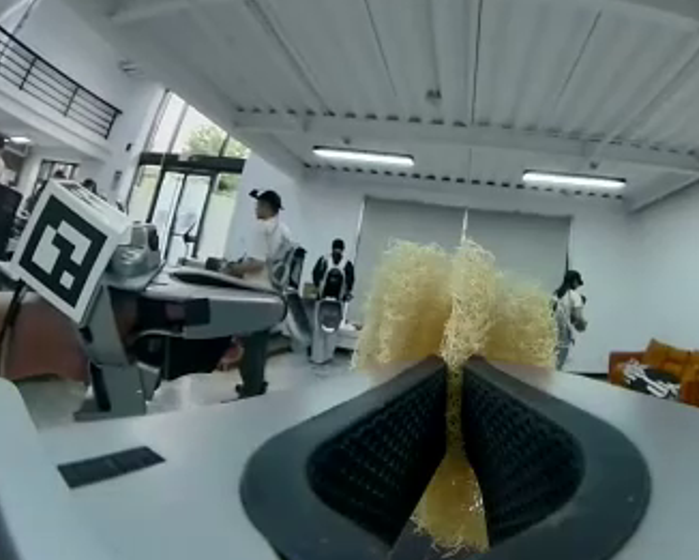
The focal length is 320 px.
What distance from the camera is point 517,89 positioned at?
208.0 cm

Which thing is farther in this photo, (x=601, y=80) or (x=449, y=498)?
(x=601, y=80)

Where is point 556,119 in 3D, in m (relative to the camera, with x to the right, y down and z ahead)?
(1.867, -1.467, 2.320)

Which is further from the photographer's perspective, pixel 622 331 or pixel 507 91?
pixel 622 331

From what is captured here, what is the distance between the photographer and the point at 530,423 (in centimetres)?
7.3

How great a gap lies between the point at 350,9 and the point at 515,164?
2866 mm

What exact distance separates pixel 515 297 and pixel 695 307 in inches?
172.26

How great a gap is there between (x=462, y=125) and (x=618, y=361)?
151.49 inches

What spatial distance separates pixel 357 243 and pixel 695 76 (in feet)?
15.517

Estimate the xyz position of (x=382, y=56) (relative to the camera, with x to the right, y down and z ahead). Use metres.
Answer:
(0.155, -1.701, 2.152)

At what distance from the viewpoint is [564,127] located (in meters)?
2.426

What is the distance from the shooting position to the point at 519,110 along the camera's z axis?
7.778ft

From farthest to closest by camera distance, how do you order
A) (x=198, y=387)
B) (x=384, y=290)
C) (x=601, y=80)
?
(x=198, y=387)
(x=601, y=80)
(x=384, y=290)

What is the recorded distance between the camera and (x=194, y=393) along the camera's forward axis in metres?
2.884

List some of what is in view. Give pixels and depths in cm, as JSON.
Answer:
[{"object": "sponge", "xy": [451, 305], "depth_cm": 11.4}]

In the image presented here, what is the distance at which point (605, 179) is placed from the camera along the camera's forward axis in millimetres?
2623

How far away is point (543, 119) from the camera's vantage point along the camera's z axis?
7.826 feet

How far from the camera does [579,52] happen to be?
1.419 m
